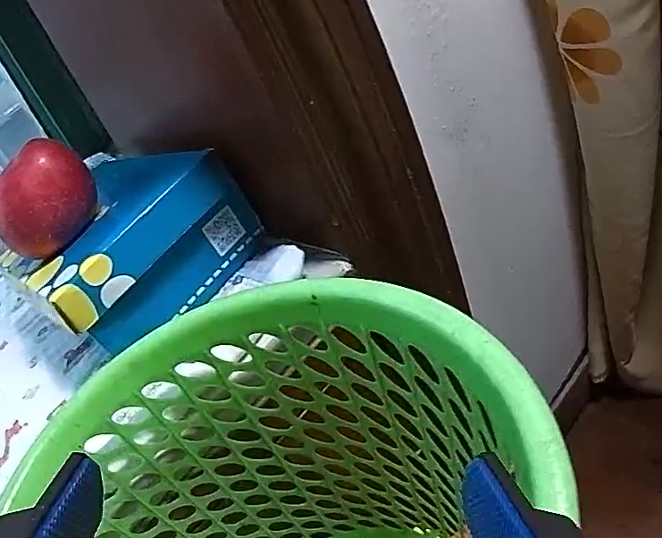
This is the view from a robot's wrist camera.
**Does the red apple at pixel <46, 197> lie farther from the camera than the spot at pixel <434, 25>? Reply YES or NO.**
NO

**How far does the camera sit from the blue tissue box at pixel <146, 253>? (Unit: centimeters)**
35.3 cm, roughly.

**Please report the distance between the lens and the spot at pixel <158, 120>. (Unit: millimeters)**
Depth: 428 mm.

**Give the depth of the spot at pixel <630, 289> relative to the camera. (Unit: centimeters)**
65.8 cm or so.

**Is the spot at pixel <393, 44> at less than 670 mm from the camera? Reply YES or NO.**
YES

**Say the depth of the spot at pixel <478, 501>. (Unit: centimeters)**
10.6 cm, roughly.

